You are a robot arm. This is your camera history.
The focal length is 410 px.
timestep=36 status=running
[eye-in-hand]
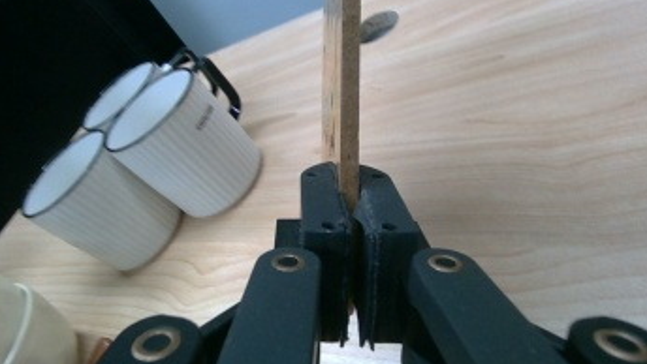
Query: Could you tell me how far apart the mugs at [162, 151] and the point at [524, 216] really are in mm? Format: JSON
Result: {"value_mm": 227}
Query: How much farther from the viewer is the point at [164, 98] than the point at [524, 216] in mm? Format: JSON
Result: {"value_mm": 122}
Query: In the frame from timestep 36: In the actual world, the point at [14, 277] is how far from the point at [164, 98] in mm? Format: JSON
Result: {"value_mm": 318}
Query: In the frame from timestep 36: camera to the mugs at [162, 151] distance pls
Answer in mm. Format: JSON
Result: {"value_mm": 279}
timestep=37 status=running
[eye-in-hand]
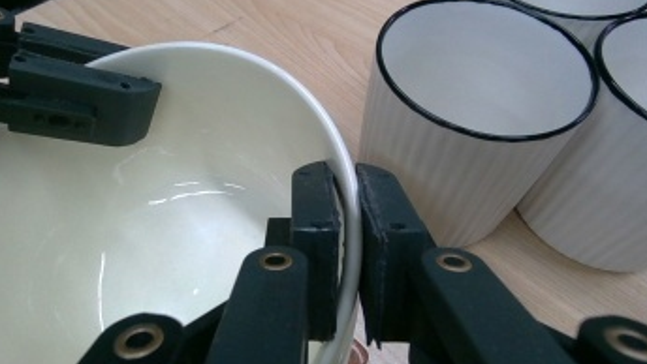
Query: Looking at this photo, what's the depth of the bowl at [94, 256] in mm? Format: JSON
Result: {"value_mm": 147}
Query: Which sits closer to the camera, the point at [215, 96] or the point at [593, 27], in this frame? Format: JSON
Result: {"value": "point at [215, 96]"}
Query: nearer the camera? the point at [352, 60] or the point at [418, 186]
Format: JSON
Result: {"value": "point at [418, 186]"}
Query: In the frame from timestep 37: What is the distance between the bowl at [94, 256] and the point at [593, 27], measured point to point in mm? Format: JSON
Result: {"value_mm": 227}
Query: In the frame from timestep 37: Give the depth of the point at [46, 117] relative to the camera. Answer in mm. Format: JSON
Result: {"value_mm": 94}
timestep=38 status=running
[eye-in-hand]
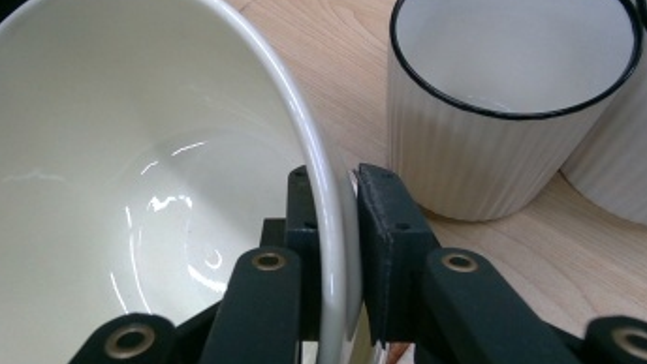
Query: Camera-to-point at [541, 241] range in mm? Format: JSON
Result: {"value_mm": 209}
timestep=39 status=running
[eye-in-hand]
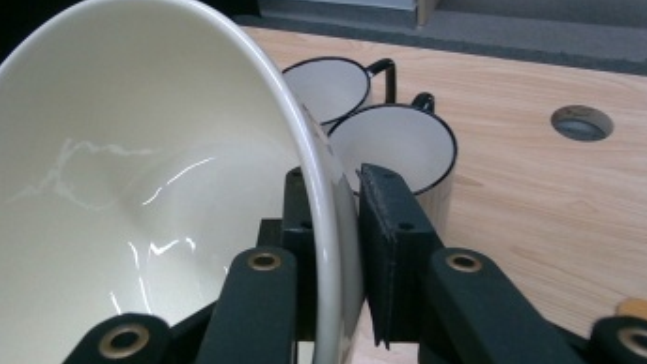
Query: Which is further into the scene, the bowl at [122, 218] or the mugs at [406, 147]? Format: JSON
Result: {"value": "mugs"}
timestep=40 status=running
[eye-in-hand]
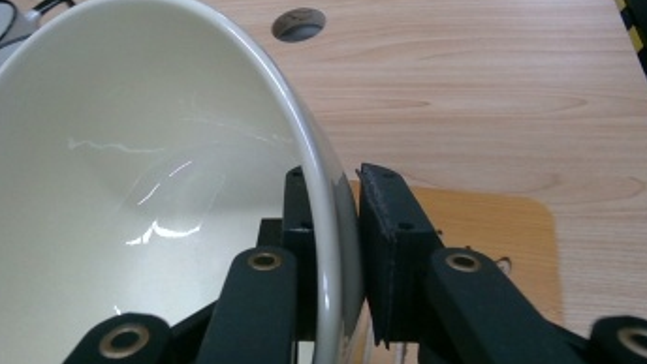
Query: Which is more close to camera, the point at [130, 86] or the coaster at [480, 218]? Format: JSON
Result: {"value": "point at [130, 86]"}
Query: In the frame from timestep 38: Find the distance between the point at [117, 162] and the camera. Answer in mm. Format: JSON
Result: {"value_mm": 173}
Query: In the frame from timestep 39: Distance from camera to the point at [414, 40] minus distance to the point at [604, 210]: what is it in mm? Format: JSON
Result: {"value_mm": 1211}
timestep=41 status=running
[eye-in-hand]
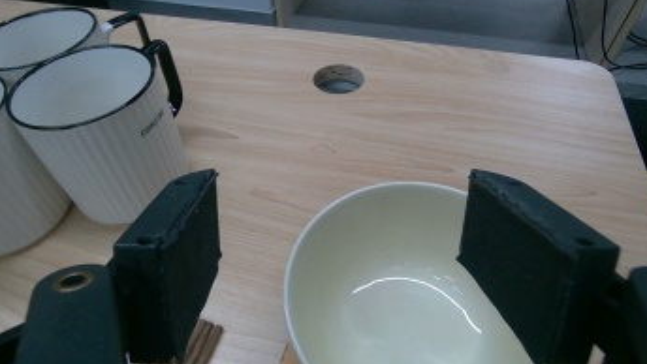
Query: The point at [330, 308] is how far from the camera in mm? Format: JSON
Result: {"value_mm": 217}
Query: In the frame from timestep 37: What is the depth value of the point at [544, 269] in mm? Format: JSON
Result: {"value_mm": 217}
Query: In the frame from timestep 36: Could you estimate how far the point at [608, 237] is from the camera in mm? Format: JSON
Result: {"value_mm": 187}
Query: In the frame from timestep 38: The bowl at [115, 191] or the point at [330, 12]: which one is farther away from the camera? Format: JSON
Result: {"value": "point at [330, 12]"}
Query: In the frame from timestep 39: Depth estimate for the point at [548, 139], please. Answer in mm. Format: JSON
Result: {"value_mm": 375}
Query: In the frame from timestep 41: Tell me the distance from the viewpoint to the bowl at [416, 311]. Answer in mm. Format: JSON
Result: {"value_mm": 227}
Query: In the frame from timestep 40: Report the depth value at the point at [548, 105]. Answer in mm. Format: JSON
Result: {"value_mm": 271}
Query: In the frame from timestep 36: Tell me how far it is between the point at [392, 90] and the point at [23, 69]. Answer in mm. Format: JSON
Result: {"value_mm": 1528}
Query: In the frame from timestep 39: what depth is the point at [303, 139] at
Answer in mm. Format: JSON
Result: {"value_mm": 81}
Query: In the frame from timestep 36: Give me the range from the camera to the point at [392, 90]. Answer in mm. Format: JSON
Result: {"value_mm": 325}
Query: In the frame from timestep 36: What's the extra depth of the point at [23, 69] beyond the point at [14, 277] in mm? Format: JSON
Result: {"value_mm": 885}
